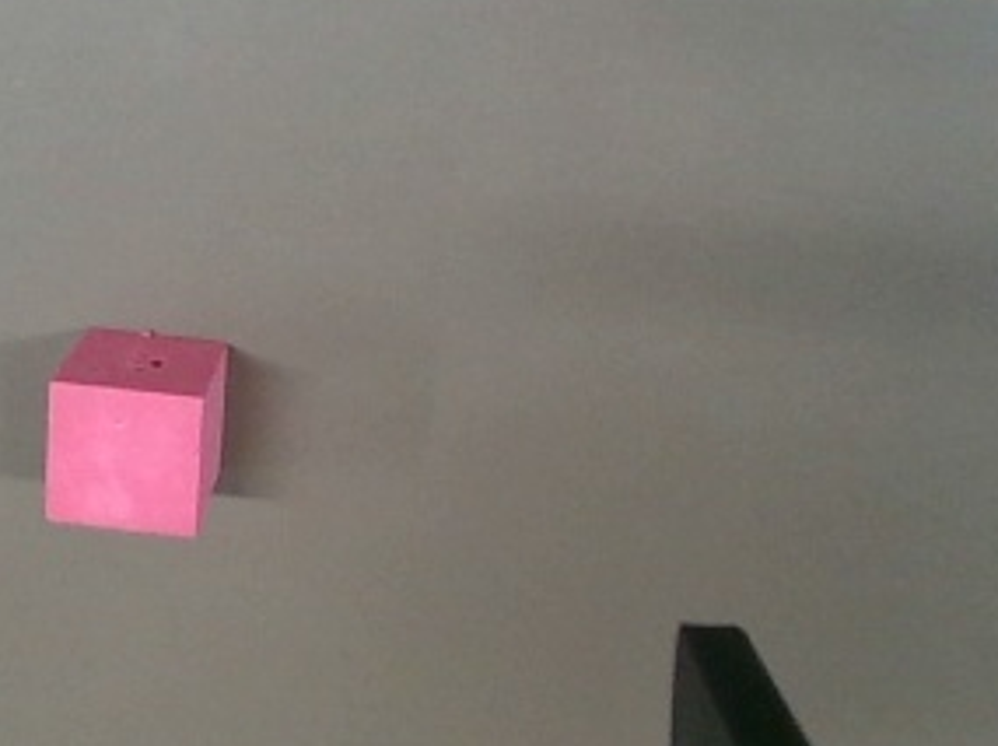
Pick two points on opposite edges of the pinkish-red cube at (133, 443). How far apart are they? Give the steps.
Actual size ≈ 7.9 cm
Endpoints: (124, 529), (145, 334)
Apparent size = sqrt((145 - 124)^2 + (529 - 334)^2) = 196 px
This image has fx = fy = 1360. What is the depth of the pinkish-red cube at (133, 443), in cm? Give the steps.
Depth = focal length * actual size / apparent size = 1360 * 7.9 / 196 = 54.8 cm
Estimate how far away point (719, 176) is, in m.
0.543
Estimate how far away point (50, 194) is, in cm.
55.9
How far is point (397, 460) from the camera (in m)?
0.579
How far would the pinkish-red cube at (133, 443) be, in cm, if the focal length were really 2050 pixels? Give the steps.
Depth = focal length * actual size / apparent size = 2050 * 7.9 / 196 = 82.6 cm
